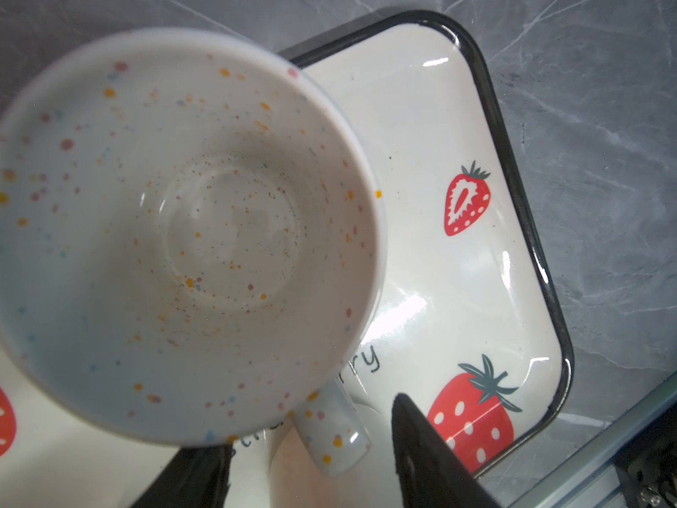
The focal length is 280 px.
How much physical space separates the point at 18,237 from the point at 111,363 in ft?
0.115

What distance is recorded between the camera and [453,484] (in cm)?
6.6

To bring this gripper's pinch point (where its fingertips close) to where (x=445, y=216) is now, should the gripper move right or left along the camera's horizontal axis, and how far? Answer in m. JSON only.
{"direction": "right", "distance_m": 0.077}

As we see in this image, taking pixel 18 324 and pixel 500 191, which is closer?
pixel 18 324

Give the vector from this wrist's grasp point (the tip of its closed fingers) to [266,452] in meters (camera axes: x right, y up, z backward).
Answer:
(-0.035, -0.064, -0.078)

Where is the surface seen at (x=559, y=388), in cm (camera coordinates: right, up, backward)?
(15.5, -8.9, -21.7)

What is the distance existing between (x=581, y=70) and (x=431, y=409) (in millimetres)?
248

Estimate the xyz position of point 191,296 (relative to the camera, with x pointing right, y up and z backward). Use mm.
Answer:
(-77, -20, -142)

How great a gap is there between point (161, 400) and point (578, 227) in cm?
28.1

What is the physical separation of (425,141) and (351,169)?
124 millimetres

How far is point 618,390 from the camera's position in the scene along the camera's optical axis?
26.0cm

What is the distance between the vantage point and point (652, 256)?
255 millimetres

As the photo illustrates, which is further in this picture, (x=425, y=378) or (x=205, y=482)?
(x=425, y=378)

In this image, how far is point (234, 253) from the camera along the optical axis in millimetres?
152

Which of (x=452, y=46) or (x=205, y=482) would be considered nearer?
(x=205, y=482)

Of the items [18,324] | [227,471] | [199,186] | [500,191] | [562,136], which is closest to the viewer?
[18,324]

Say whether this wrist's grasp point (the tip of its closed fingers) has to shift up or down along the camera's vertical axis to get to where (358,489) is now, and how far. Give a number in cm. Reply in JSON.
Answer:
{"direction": "down", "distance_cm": 4.2}

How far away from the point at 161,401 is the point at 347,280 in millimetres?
60

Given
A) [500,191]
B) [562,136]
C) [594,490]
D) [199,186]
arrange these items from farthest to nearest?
[594,490] → [562,136] → [500,191] → [199,186]

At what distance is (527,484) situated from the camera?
0.796 ft

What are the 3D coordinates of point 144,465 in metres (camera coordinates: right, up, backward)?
(-0.109, -0.110, -0.152)

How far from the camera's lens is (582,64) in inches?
8.50

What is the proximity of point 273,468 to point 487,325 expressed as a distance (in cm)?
16.2

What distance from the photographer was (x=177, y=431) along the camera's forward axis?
6.8 cm

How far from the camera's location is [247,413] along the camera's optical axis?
0.246ft

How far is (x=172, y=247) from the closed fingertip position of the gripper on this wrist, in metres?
0.103

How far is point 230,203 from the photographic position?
15.0 centimetres
